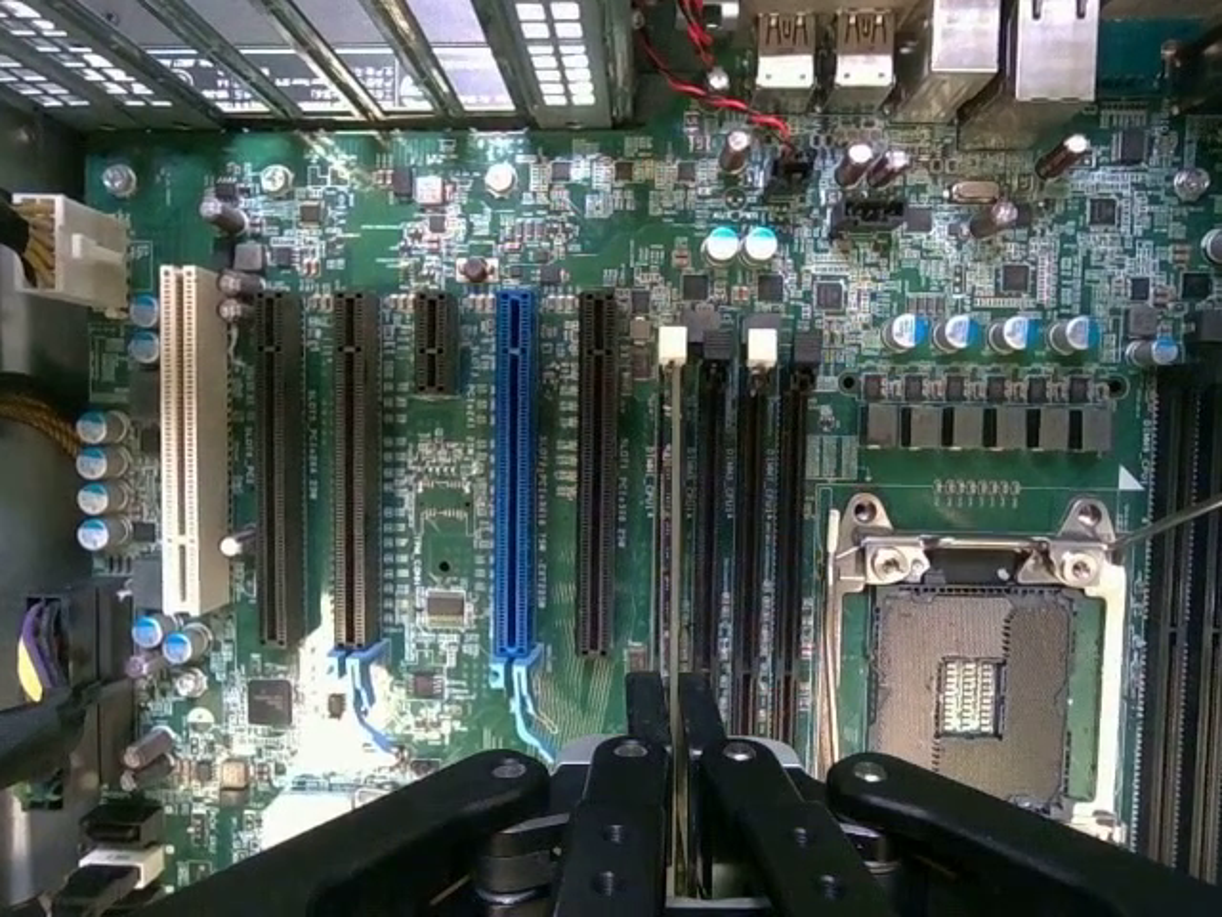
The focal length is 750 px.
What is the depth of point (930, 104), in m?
0.174
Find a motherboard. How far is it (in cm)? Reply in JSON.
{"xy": [506, 421], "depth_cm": 18.3}
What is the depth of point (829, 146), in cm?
18.5
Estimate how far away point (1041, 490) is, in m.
0.187
